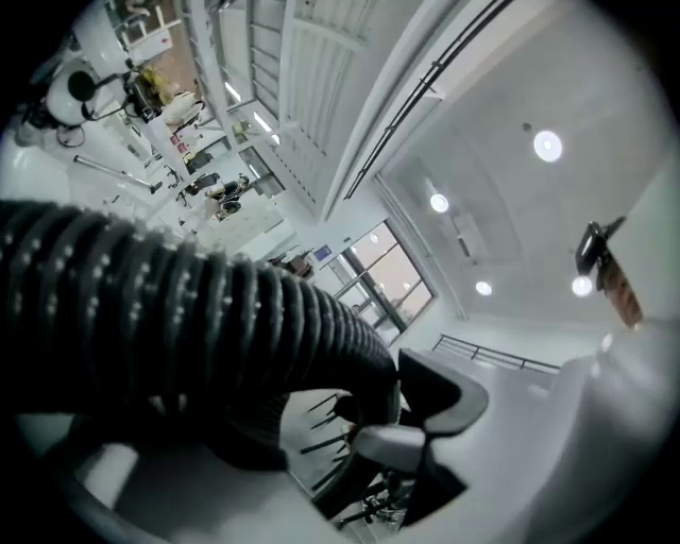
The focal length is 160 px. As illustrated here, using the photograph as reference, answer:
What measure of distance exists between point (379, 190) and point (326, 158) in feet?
9.792

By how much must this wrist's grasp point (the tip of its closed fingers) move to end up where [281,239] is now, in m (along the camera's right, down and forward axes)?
(-1.647, -0.874, 3.824)

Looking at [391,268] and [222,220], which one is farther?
[391,268]

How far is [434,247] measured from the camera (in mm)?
5167

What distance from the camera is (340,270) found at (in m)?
4.972

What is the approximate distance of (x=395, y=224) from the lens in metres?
5.283

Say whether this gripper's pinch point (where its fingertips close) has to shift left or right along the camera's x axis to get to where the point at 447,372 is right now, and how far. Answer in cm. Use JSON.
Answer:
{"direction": "right", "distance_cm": 4.3}

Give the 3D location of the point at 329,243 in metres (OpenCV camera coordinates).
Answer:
(-0.432, -0.812, 4.666)

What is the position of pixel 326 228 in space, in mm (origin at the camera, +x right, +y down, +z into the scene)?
(-530, -1261, 4654)

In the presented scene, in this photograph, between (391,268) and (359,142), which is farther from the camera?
(391,268)

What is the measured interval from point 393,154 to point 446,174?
1635mm

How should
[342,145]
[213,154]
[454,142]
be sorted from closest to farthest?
[342,145], [454,142], [213,154]

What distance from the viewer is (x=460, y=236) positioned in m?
4.158

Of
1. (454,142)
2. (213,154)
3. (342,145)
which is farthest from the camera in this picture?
(213,154)

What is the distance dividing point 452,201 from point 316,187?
3.795 m

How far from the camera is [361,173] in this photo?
358.3cm

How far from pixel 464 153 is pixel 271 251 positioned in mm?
5313

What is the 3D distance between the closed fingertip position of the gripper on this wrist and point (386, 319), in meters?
5.574

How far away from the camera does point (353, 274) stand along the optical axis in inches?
200.45

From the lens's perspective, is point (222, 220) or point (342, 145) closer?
point (342, 145)

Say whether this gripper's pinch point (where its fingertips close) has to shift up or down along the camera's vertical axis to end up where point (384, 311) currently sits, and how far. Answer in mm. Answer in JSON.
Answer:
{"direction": "down", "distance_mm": 1331}

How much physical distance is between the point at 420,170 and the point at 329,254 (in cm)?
367.3

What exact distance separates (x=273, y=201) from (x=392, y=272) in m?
4.452

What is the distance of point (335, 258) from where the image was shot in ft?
16.054

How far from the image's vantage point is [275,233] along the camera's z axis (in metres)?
3.878

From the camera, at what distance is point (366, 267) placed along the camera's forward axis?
519.8 cm

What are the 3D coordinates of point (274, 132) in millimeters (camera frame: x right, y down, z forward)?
(-596, -1188, 1045)
